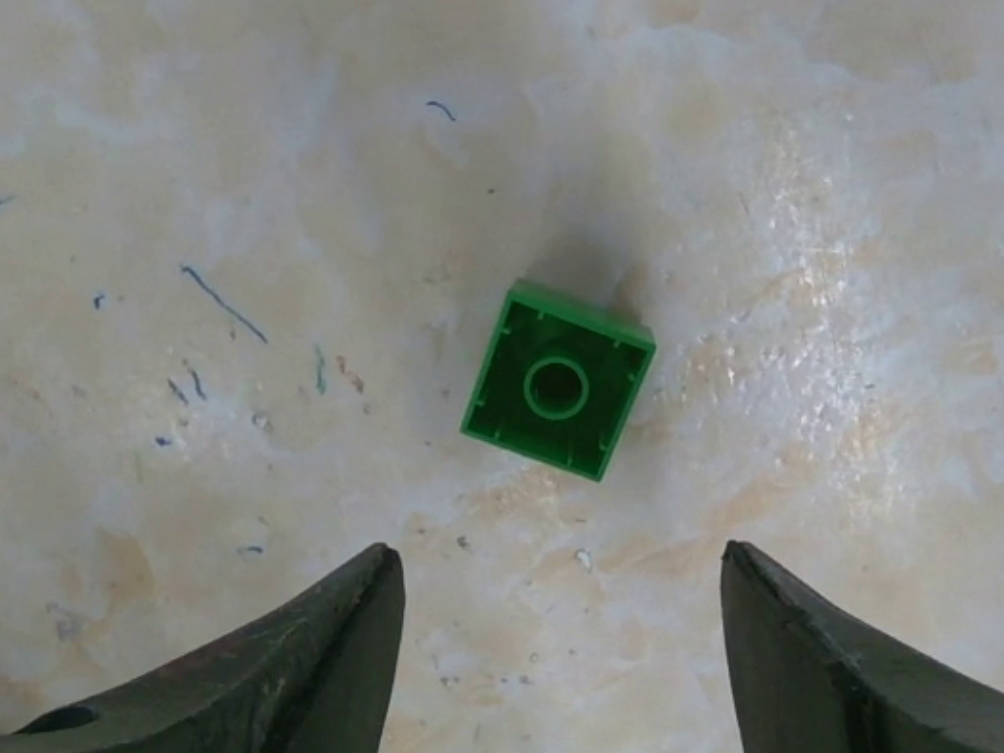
Depth of the green cube from the viewer? Answer: 16.7 centimeters or so.
Width of the green cube please. Answer: 3.2 centimeters wide.
